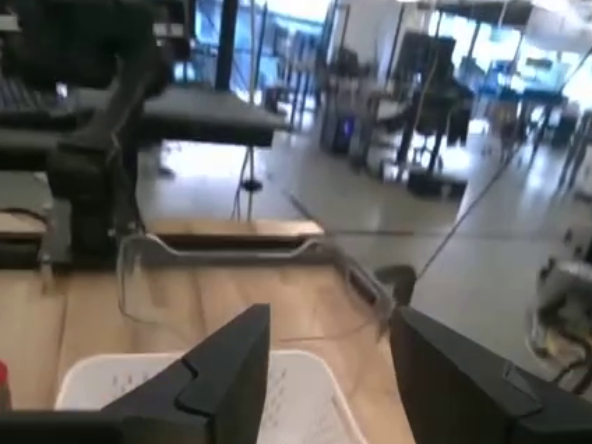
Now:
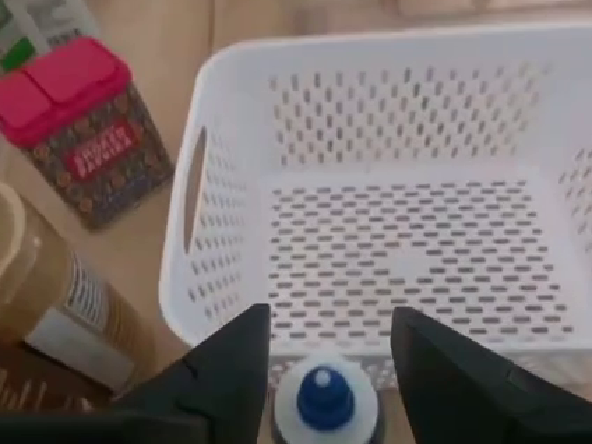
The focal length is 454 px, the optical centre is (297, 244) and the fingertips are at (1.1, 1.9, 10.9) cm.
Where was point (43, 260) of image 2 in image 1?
out of view
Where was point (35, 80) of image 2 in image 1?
out of view
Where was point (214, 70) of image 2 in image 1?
[81, 371]
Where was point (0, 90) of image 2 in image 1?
out of view
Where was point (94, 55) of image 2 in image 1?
out of view
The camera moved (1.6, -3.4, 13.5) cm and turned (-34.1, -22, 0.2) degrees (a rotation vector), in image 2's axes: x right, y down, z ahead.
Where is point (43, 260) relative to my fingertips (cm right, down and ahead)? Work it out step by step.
Same point in image 1: out of view, so can't triangulate
Estimated depth ≈ 14.1 cm
Right of the camera = (x − centre x) × depth / focal length = (43 − 297) × 14.1 / 454 = -7.9 cm
Down from the camera = (y − centre y) × depth / focal length = (260 − 244) × 14.1 / 454 = 0.5 cm
From the fingertips = (right, down, depth) − fingertips = (-7.9, 0.5, 14.1) − (1.1, 1.9, 10.9) = (-9.0, -1.4, 3.2) cm
Is that point where the fingertips would close? no
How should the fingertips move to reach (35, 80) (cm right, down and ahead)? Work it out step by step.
Same point in image 1: out of view, so can't triangulate
Estimated depth ≈ 21.6 cm
Right of the camera ≈ -12.6 cm
Down from the camera ≈ -7.9 cm
From the fingertips = (right, down, depth) − fingertips = (-12.6, -7.9, 21.6) − (1.1, 1.9, 10.9) = (-13.7, -9.8, 10.7) cm
Is that point where the fingertips would close? no
